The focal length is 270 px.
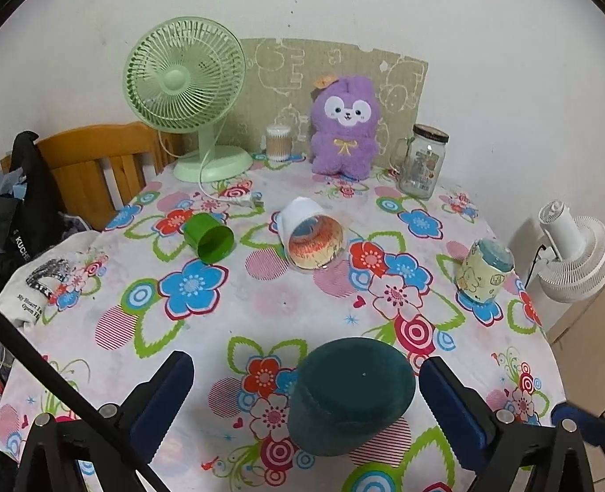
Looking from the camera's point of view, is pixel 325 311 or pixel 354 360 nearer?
pixel 354 360

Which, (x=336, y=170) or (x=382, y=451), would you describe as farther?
(x=336, y=170)

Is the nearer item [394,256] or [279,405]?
[279,405]

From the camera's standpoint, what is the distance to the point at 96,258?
1.060ft

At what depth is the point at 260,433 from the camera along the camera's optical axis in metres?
0.18

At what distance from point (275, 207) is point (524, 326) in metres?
0.42

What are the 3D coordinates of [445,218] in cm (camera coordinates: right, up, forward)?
(27.1, 5.8, 46.5)

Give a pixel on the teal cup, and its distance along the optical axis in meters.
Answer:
[348,395], 0.114 meters

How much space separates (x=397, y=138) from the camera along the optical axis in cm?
58.1

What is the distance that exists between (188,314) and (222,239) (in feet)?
0.37

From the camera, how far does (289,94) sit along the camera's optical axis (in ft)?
1.79

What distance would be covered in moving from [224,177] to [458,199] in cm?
51.1

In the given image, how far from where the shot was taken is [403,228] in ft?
1.38

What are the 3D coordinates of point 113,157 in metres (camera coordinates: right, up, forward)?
(-0.534, 0.271, 0.611)

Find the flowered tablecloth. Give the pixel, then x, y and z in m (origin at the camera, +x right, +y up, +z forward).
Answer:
[222,322], at (-0.082, -0.077, 0.264)

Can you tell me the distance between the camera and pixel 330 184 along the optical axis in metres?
0.52

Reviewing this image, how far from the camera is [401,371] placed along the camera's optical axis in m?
0.13

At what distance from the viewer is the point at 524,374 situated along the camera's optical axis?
0.713 ft

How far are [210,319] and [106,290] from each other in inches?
6.27
